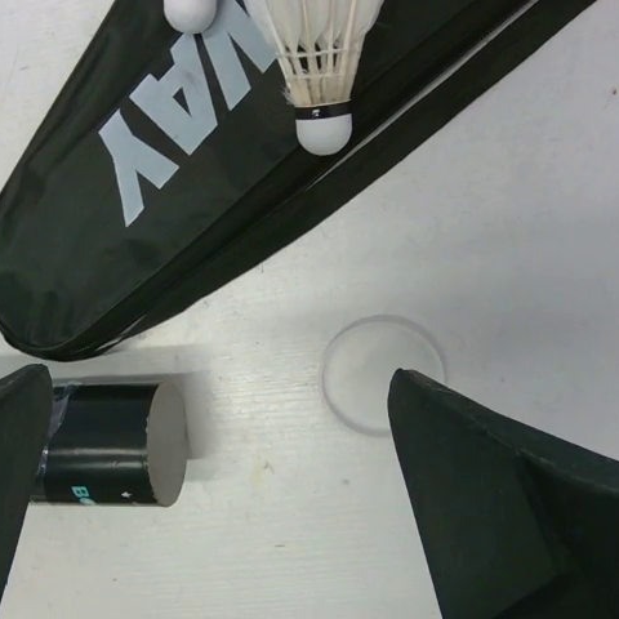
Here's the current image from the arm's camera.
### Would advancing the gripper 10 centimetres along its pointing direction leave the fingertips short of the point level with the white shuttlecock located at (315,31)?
Yes

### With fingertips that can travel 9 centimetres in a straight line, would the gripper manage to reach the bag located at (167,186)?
No

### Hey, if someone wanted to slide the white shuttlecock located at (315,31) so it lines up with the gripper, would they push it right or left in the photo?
Left

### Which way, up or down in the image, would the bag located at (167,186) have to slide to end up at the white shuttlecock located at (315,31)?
Up

